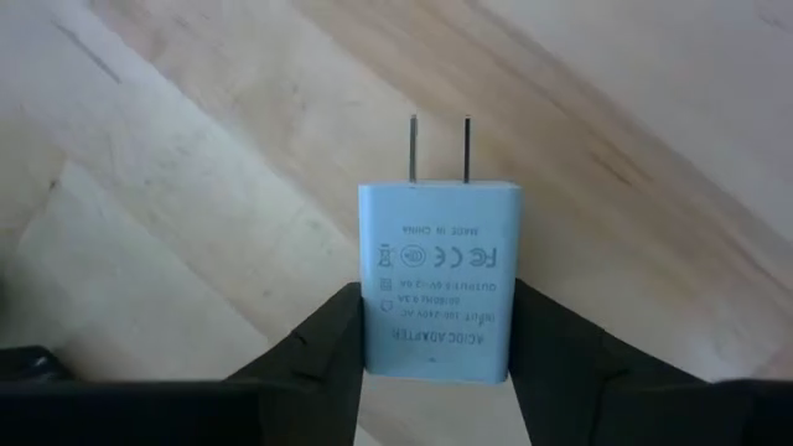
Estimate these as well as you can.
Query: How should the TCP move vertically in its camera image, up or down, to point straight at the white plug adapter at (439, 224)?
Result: Up
